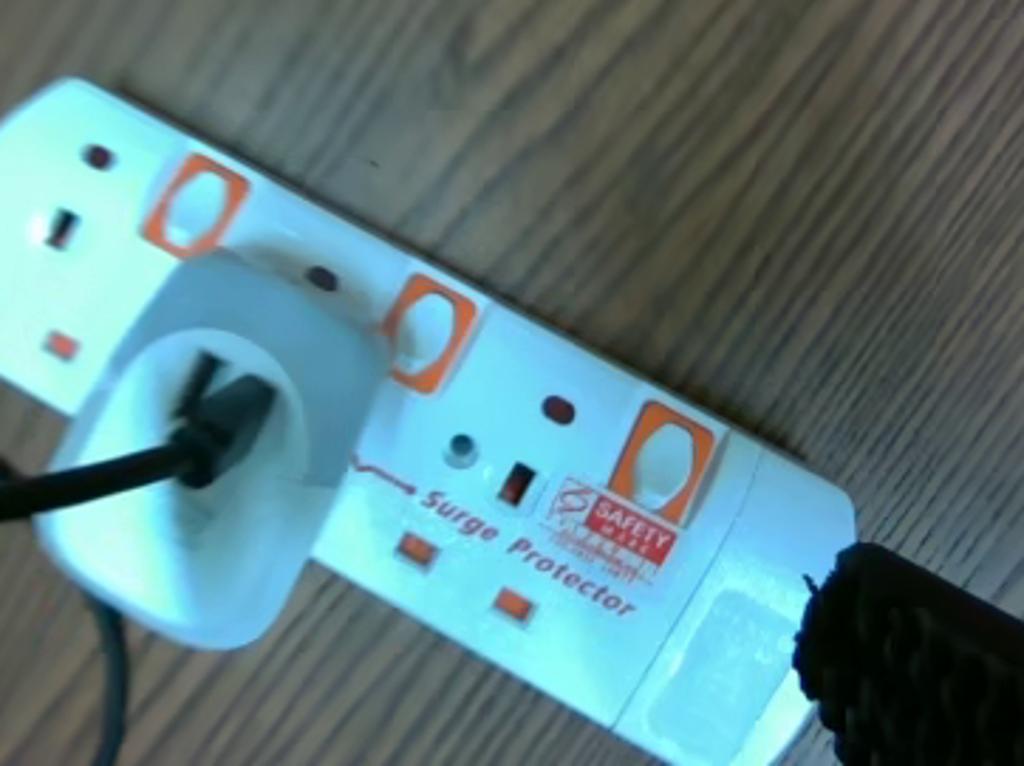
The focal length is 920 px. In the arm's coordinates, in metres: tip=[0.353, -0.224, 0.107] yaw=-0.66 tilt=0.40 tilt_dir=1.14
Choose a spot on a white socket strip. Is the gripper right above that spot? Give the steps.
White socket strip: at (592, 529)
Spot straight below the gripper: (429, 409)
Gap right in the picture ≈ 0.033 m
Gap up in the picture ≈ -0.023 m
Picture right, in the arm's axes = (cos(yaw), sin(yaw)) = (cos(-0.66), sin(-0.66)) = (0.790, -0.613)
Picture up, in the arm's axes = (-sin(yaw), cos(yaw)) = (0.613, 0.790)
Move = gap right × picture right + gap up × picture up = 0.033 × (0.790, -0.613) + (-0.023) × (0.613, 0.790) = (0.012, -0.038) m
Goal = tip + move = (0.353, -0.224) + (0.012, -0.038) = (0.365, -0.262) m
Length of the move = √(0.012² + (-0.038)²) = 0.040 m
Lined up (within 0.02 m)? 0.040 ≥ 0.02, so no
